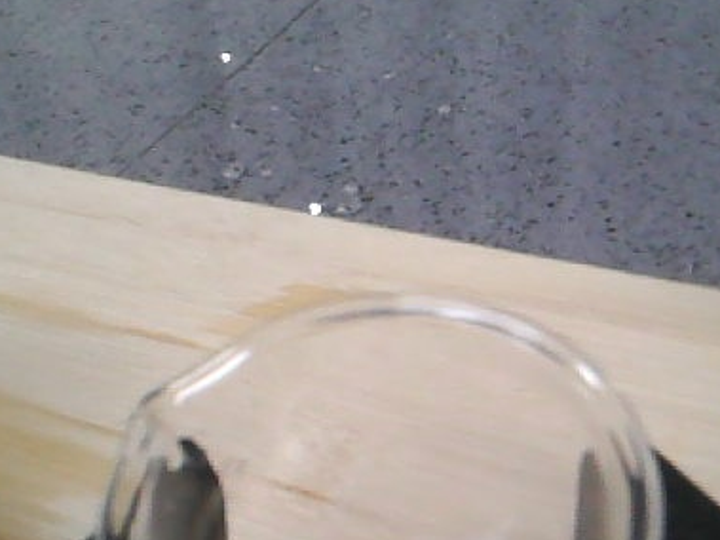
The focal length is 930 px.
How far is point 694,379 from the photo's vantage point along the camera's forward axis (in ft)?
0.547

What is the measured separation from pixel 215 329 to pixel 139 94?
0.148m

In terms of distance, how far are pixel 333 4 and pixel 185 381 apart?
282 mm

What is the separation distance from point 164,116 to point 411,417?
212mm

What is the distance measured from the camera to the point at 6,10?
0.381 m

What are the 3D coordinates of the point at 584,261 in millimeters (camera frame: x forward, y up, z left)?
(224, 2, -55)

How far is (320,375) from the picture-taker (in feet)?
0.344

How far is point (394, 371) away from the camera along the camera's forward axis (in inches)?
4.17

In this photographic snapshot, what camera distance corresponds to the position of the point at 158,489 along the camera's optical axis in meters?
0.099

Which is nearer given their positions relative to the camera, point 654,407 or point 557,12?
point 654,407

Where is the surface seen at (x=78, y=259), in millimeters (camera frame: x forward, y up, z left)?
(214, 2, 63)

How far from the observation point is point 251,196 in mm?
261

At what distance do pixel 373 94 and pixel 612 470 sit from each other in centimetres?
21.2

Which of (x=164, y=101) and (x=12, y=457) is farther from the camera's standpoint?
(x=164, y=101)

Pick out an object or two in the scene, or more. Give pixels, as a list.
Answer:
- beaker [388, 489]

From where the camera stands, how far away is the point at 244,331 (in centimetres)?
19.0

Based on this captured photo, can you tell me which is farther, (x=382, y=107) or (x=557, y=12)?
(x=557, y=12)

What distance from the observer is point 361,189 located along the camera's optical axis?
0.847 ft
